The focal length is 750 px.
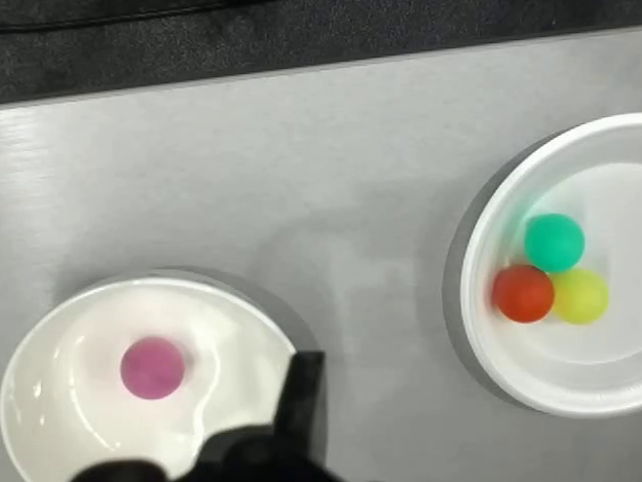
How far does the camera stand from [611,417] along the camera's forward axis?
57.1 cm

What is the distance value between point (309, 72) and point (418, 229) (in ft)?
0.413

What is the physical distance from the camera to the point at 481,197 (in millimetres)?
501

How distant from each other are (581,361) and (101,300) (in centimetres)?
34.0

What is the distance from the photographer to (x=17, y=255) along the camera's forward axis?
48.6 cm

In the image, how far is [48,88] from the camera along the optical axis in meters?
1.153

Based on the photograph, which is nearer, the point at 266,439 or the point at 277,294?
the point at 266,439

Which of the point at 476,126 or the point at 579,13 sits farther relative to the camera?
the point at 579,13

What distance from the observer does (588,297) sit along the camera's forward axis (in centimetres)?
49.3

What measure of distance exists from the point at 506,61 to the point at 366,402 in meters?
0.257

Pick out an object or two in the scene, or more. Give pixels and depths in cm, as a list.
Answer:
- green ball (554, 243): 48.4 cm
- yellow ball (580, 295): 49.4 cm
- white bowl (63, 423): 48.1 cm
- pink ball (152, 368): 47.7 cm
- red-orange ball (524, 293): 48.0 cm

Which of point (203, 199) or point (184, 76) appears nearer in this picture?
point (203, 199)

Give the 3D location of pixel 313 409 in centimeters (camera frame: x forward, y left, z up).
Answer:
(13.0, 0.1, -2.9)

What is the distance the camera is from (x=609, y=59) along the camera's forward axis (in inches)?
18.85

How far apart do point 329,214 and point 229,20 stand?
2.389 feet

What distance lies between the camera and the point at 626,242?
1.698 ft

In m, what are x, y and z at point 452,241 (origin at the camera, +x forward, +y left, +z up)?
(0.510, -0.090, 0.000)

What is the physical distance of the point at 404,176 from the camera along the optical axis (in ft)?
1.616
